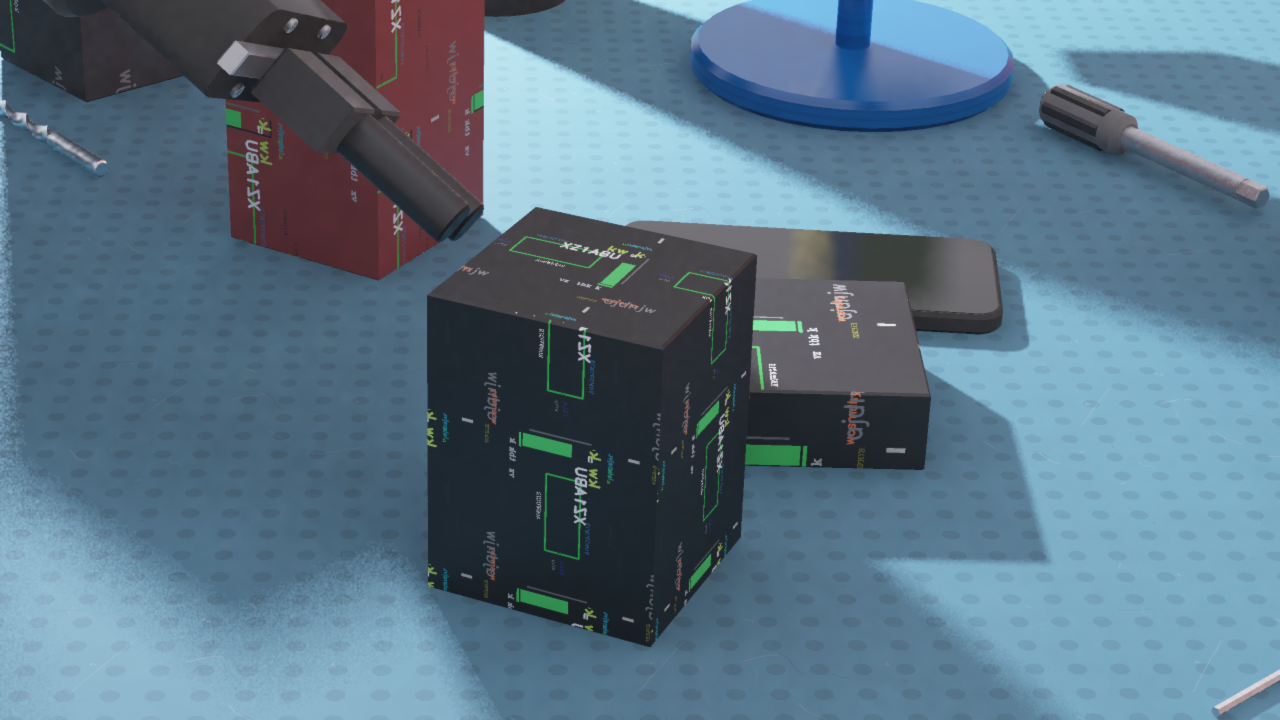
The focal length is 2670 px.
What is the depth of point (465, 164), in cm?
102.2
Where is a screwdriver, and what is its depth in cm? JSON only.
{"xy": [1125, 136], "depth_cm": 110.9}
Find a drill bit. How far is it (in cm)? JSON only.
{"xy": [56, 141], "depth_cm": 108.3}
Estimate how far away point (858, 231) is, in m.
1.044
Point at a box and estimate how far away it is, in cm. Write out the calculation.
Position in the image: (588, 421)
Endpoints: (571, 625), (595, 219)
Size in the image = √((595 − 571)² + (625 − 219)²) = 407 px
True size ≈ 12.1 cm
Distance from the camera = focal length × true size ÷ size in the image = 2670 × 12.1 ÷ 407 = 79.4 cm
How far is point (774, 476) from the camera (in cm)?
86.9
